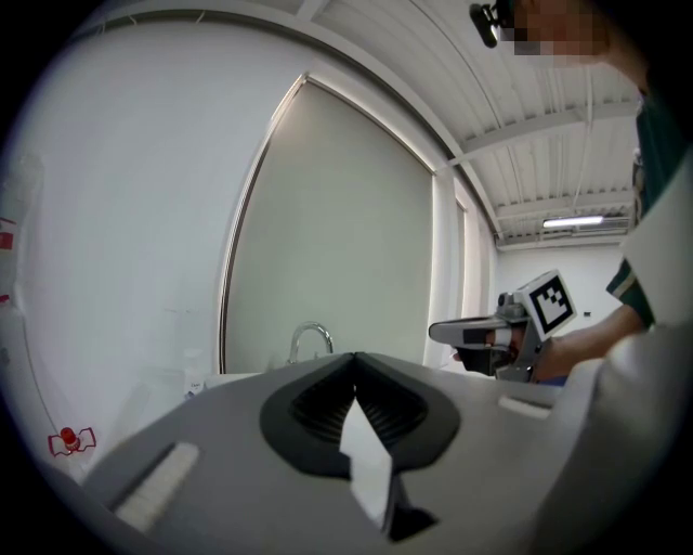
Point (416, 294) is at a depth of 125.5cm.
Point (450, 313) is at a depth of 134.7cm.
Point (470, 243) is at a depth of 203.3cm.
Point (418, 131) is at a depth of 110.9cm.
